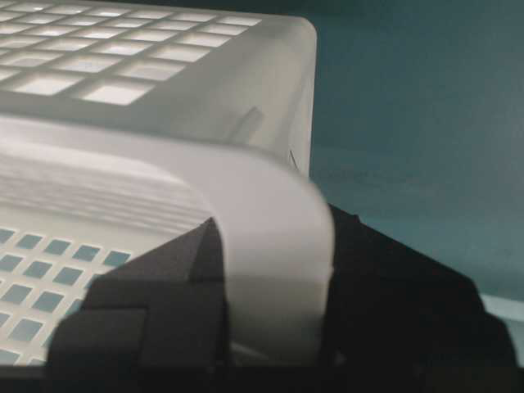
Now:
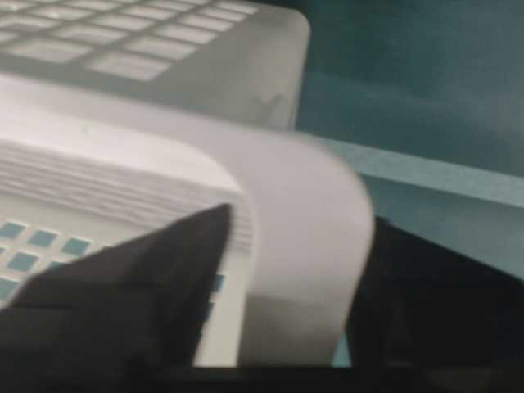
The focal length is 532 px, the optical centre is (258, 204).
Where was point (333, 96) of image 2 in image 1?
hidden
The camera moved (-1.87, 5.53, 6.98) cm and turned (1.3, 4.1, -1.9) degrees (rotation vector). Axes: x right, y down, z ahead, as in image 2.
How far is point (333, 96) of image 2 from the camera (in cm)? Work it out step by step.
Match in image 1: hidden, so can't triangulate
Estimated depth ≈ 19.4 cm
